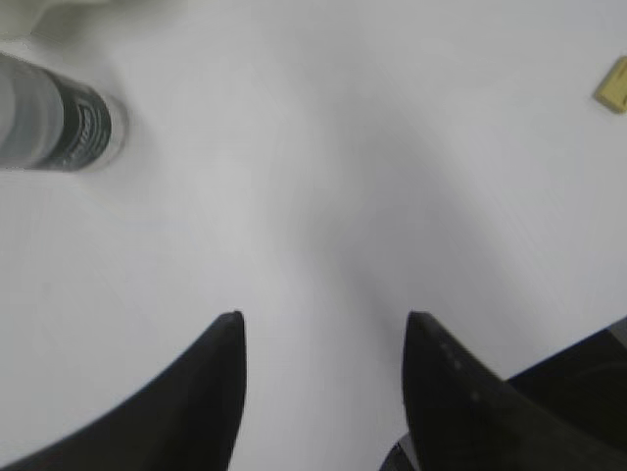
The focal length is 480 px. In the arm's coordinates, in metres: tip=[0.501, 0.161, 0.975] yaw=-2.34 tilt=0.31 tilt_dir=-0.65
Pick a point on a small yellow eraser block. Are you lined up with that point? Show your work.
Small yellow eraser block: at (610, 93)
Going straight down, the gripper lands at: (330, 253)
Gap right in the image ≈ 0.173 m
Gap up in the image ≈ 0.105 m
Image right, in the arm's axes = (cos(yaw), sin(yaw)) = (cos(-2.34), sin(-2.34)) = (-0.696, -0.718)
Image up, in the arm's axes = (-sin(yaw), cos(yaw)) = (0.718, -0.696)
Move = gap right × image right + gap up × image up = 0.173 × (-0.696, -0.718) + 0.105 × (0.718, -0.696) = (-0.045, -0.197) m
Goal = tip + move = (0.501, 0.161) + (-0.045, -0.197) = (0.456, -0.036) m
Length of the move = √((-0.045)² + (-0.197)²) = 0.202 m
Lined up (within 0.02 m)? 0.202 ≥ 0.02, so no
